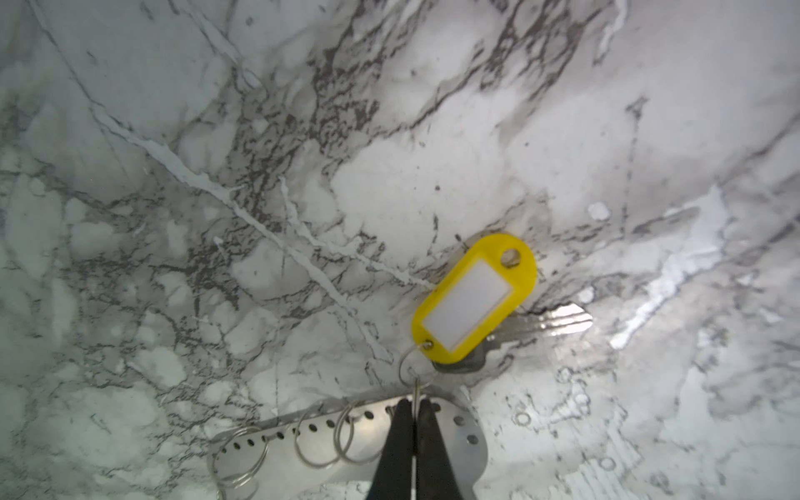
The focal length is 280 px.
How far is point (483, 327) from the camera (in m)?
0.09
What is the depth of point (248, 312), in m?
0.12
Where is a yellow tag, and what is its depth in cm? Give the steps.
Position in the image: (490, 282)
Endpoints: (429, 341), (526, 245)
Span in the image = sqrt((526 - 429)^2 + (341 - 245)^2) = 136 px
Real span: about 4.4 cm
Depth = focal length * real span / span in the image = 280 * 4.4 / 136 = 9.1 cm
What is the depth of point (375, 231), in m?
0.10
